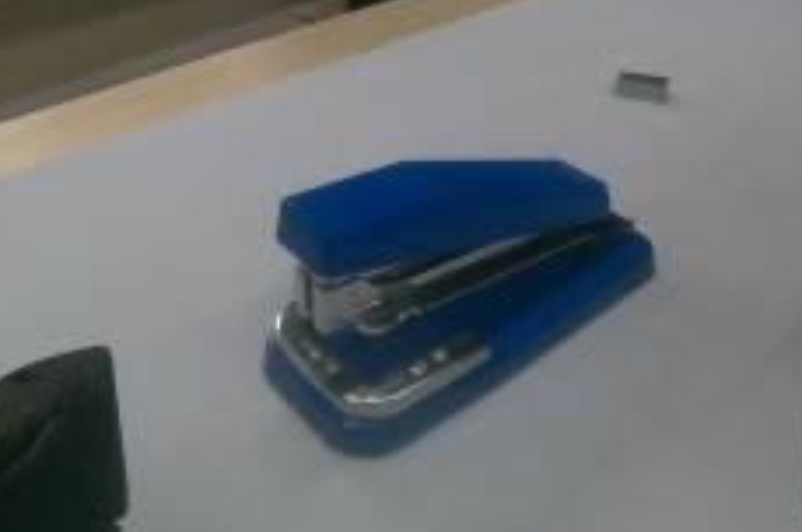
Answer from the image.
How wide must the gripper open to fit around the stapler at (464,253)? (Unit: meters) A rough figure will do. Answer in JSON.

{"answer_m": 0.07}

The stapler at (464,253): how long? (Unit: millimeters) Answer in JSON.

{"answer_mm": 115}

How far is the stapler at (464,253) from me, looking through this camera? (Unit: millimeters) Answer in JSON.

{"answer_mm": 220}

